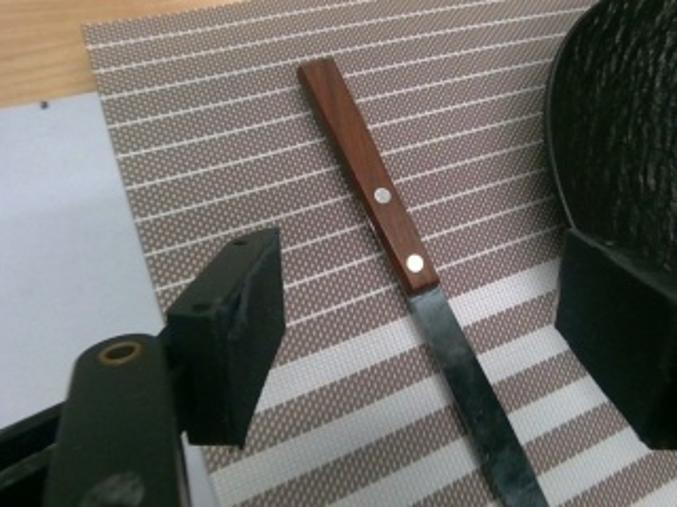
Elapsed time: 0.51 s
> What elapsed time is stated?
0.51 s
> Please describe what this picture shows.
A flat-bladed utensil with a brown handle lies on a striped mat between two black gripper fingers, with a white sheet to the left and a dark, textured object to the right.
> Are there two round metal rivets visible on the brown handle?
Yes, two round metal rivets are visible on the handle.
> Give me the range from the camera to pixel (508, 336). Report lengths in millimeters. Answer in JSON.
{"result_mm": 167}
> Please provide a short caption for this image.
A brown-handled utensil rests on a striped mat between black gripper fingers.
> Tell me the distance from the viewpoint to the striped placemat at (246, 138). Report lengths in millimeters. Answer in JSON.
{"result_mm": 179}
